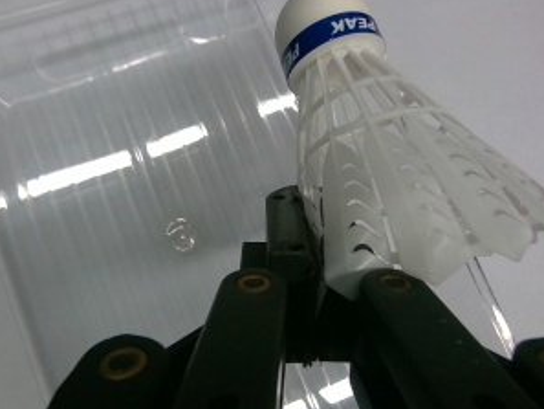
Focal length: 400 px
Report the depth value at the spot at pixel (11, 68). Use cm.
17.9cm
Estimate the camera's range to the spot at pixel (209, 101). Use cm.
19.1cm
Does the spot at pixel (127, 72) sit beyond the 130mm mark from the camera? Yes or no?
Yes
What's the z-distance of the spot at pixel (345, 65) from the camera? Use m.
0.098m
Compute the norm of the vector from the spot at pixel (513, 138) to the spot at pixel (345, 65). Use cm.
15.9cm
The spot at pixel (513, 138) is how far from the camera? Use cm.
21.3cm
